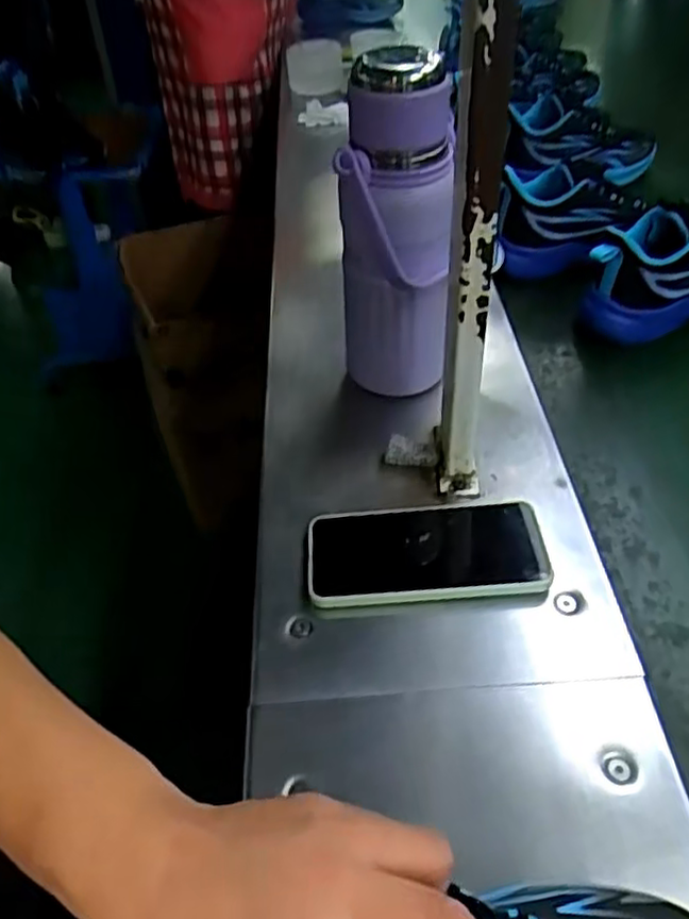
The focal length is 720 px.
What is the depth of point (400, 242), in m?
0.523
